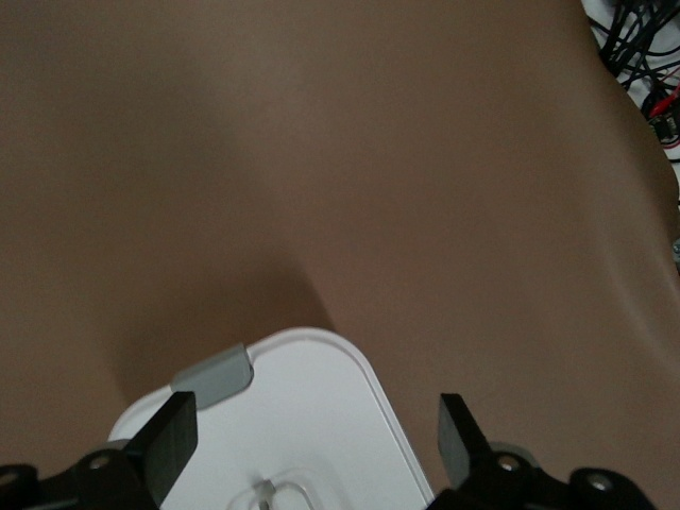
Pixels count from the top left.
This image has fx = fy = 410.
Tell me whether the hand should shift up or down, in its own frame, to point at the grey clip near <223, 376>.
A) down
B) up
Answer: A) down
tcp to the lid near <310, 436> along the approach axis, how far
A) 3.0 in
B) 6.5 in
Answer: B) 6.5 in
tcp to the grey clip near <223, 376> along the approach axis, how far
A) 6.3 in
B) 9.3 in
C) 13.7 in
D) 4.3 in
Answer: A) 6.3 in
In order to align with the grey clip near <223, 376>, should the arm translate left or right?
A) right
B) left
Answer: B) left
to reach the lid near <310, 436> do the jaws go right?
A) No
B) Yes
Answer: A) No
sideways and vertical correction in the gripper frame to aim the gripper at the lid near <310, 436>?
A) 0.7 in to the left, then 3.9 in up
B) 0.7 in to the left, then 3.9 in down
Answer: B) 0.7 in to the left, then 3.9 in down
